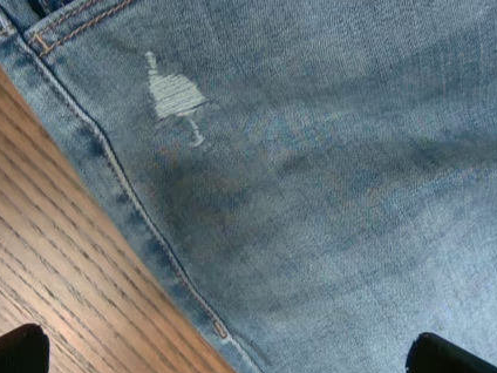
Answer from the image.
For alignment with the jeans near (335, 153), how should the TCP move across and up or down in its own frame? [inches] Move the gripper 1.8 in to the right and 0.9 in up.
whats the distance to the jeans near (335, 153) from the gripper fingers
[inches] It's 4.0 in.
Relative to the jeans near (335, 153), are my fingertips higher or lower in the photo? In the photo, the fingertips appear lower than the jeans near (335, 153).
